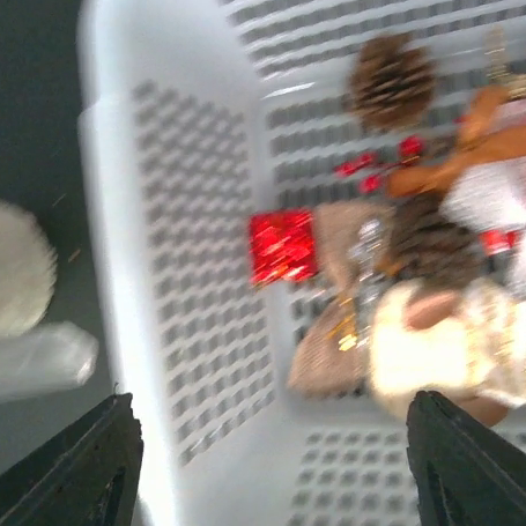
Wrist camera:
(1) In a list sorted by decreasing x-coordinate, would an object exactly at the image centre come before or after the pine cone?
A: after
B: before
Solution: A
(2) Suppose I mirror this picture across its vertical axis. Would the pine cone then appear on the right or left?
A: left
B: right
Solution: A
